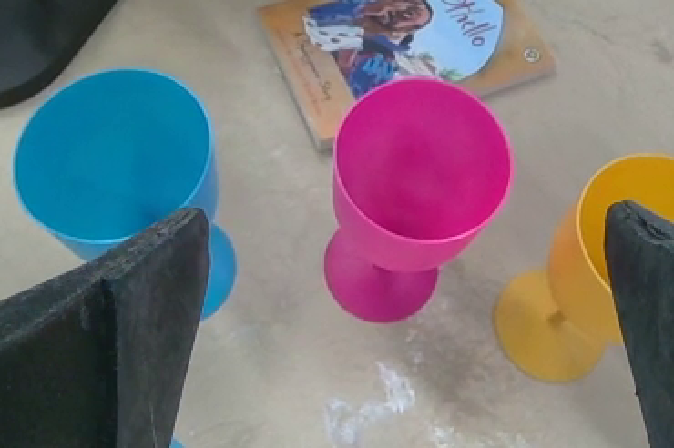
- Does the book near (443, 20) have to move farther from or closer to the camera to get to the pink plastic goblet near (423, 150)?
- closer
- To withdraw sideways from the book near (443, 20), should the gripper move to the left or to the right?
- left
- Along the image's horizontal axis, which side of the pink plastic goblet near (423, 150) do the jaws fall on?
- left
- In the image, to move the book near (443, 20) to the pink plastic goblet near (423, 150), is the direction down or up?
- down
